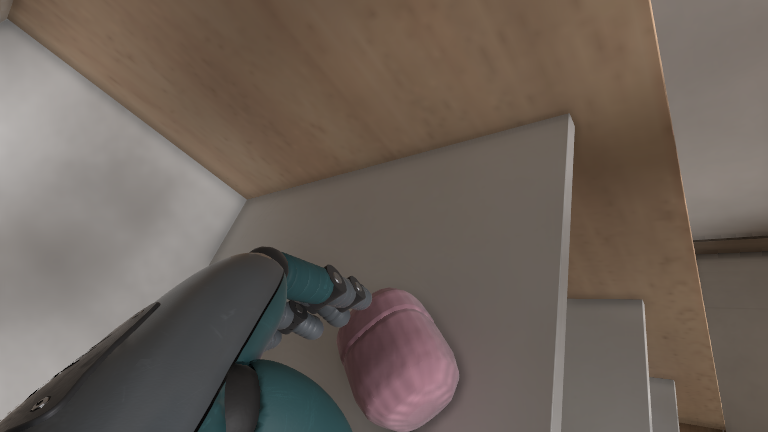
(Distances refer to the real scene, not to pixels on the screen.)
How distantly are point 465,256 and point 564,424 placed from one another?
0.39 m

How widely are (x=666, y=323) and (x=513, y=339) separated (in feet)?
1.71

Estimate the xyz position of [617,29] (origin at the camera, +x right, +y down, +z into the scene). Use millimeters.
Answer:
(169, -135, 277)

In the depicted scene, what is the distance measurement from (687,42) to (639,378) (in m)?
0.70

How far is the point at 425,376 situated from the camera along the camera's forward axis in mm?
225

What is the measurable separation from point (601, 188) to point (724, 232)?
1168mm

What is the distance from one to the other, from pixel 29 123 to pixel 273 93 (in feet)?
1.00

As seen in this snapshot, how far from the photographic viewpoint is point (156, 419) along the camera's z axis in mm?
69

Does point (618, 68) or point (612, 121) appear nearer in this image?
point (618, 68)

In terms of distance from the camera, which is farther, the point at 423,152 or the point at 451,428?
the point at 423,152

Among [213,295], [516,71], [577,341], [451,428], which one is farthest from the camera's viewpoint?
[577,341]

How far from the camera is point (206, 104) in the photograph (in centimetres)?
48.7

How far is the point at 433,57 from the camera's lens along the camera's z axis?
0.34 metres

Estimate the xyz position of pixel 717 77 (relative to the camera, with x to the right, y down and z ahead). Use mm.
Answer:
(728, -302, 838)

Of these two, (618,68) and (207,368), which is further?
(618,68)

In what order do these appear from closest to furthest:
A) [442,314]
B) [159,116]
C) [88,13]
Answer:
[442,314] < [88,13] < [159,116]

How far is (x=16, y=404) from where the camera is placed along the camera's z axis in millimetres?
427

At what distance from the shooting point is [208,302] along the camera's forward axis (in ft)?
0.32

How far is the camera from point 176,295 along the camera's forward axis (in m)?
0.10

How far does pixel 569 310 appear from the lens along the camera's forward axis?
24.66 inches

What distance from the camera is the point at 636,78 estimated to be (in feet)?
0.99

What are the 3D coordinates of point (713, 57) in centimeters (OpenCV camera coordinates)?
(69.3, -33.3, 80.7)

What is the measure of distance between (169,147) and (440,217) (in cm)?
45.5
